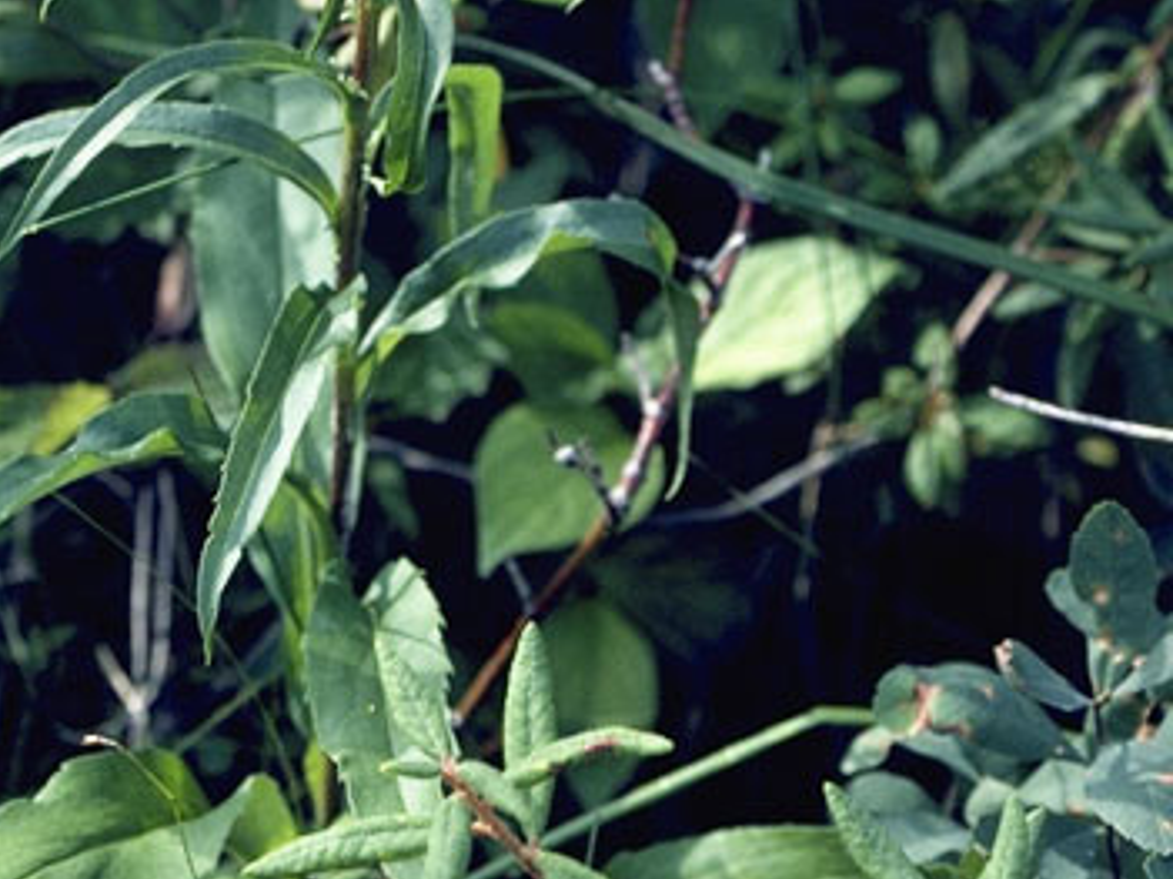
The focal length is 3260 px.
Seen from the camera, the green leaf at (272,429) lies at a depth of 23.2 inches.
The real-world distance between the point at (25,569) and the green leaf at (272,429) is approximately 7.1 inches.
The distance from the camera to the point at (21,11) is 29.6 inches.
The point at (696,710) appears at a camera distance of 29.0 inches.
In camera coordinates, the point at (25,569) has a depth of 29.5 inches.
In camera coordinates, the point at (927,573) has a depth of 30.1 inches.
